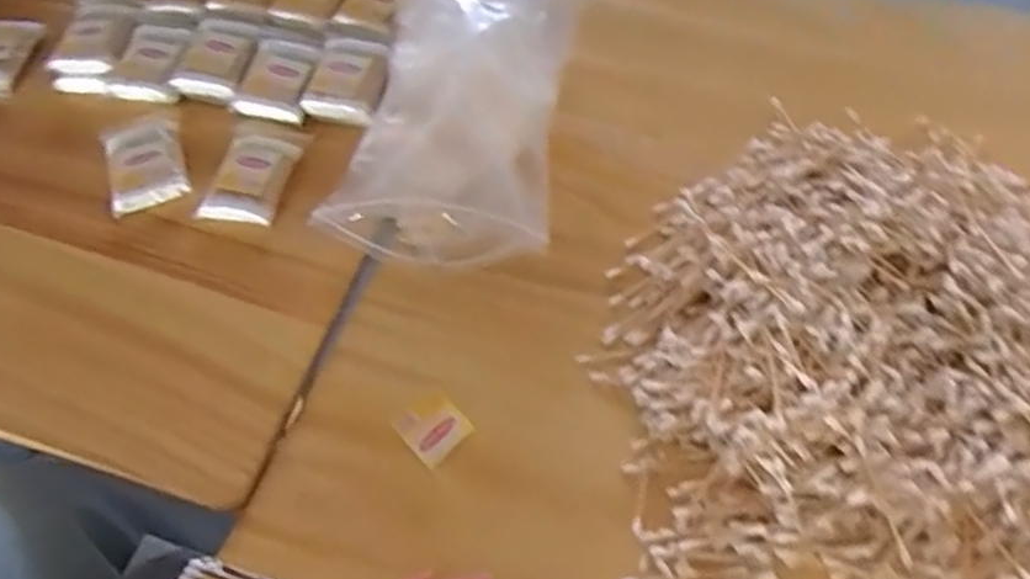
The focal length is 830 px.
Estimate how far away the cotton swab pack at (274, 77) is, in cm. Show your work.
Opposite edges: (283, 39), (265, 119)
True size ≈ 6.8 cm
Size in pixels = √((283 - 265)² + (119 - 39)²) = 82 px
Distance = focal length · true size / size in pixels = 830 · 6.8 / 82 = 68.8 cm
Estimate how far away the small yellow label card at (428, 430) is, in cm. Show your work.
Opposite edges: (409, 449), (454, 404)
True size ≈ 4.1 cm
Size in pixels = √((454 - 409)² + (449 - 404)²) = 64 px
Distance = focal length · true size / size in pixels = 830 · 4.1 / 64 = 53.2 cm
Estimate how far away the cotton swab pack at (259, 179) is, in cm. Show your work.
Opposite edges: (275, 123), (229, 222)
True size ≈ 8.6 cm
Size in pixels = √((275 - 229)² + (222 - 123)²) = 109 px
Distance = focal length · true size / size in pixels = 830 · 8.6 / 109 = 65.5 cm
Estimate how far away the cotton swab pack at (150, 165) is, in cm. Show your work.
Opposite edges: (137, 118), (154, 207)
True size ≈ 7.4 cm
Size in pixels = √((154 - 137)² + (207 - 118)²) = 91 px
Distance = focal length · true size / size in pixels = 830 · 7.4 / 91 = 67.5 cm
